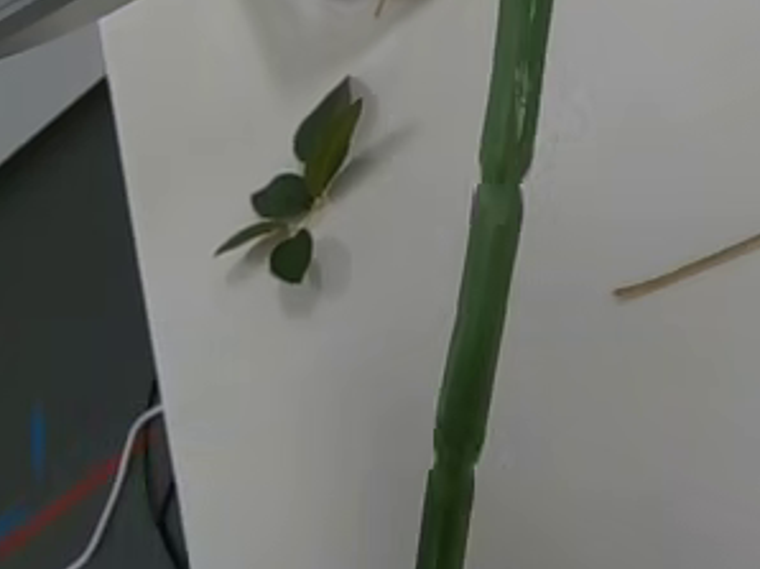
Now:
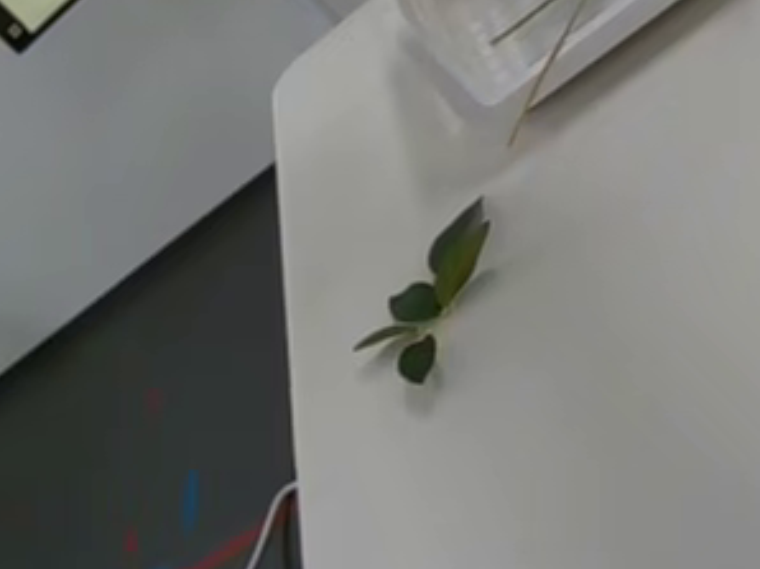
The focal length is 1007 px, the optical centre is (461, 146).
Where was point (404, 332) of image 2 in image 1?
[273, 230]
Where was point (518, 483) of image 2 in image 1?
[420, 380]
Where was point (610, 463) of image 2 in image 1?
[523, 347]
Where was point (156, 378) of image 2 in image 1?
out of view
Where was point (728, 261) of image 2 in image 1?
[633, 120]
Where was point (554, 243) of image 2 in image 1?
[435, 118]
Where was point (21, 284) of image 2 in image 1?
out of view
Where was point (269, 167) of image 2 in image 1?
[96, 85]
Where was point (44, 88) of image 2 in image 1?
out of view
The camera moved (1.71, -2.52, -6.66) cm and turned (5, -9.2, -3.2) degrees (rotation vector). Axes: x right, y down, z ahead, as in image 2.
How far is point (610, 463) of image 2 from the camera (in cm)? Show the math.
In image 1: (523, 347)
Lens distortion: small
Corrected for the turn = (523, 347) rotated by (-5, 9.2, 3.2) degrees = (677, 454)
Disparity in x = 677 - 610 = 67 px
Pixels from centre = 677 - 461 = 216 px
Depth = (focal length * move right - pixels from centre * move ahead) / disparity = (1007 * 1.71 - 216 * (-6.66)) / 67 = (1721.97 - (-1438.56)) / 67 = 3160.53 / 67 = 47.2 cm
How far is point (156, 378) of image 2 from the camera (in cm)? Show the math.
In image 1: out of view, so can't triangulate
Estimated depth ~ 242.2 cm
